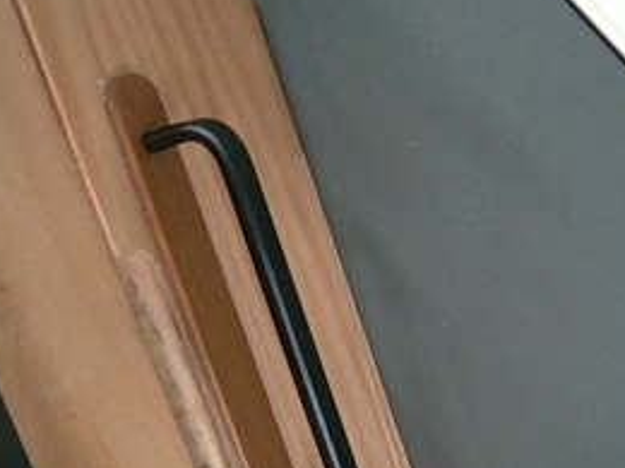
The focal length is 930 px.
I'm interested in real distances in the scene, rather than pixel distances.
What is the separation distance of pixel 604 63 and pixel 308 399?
0.19 m

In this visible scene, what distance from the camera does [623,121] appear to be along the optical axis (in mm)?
397

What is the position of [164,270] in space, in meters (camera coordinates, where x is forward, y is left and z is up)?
(0.325, 0.051, -0.013)

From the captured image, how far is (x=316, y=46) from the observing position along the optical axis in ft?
1.45

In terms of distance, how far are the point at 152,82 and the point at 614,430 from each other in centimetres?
26.4

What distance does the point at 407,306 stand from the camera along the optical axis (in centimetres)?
45.6

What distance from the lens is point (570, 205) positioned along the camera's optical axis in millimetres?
413

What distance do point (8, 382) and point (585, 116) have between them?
26.8 cm

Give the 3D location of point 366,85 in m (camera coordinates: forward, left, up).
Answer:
(0.438, -0.026, 0.069)

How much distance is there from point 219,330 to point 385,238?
0.13 meters

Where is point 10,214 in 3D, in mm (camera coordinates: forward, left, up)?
(264, 84, 5)

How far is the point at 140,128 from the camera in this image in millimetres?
330

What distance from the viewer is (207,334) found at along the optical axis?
33.4cm

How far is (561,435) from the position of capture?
0.44 m

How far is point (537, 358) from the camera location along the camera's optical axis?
43.6 centimetres

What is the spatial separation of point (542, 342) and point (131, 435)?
222mm

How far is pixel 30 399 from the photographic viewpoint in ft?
0.82

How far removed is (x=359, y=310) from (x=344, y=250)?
0.104 ft
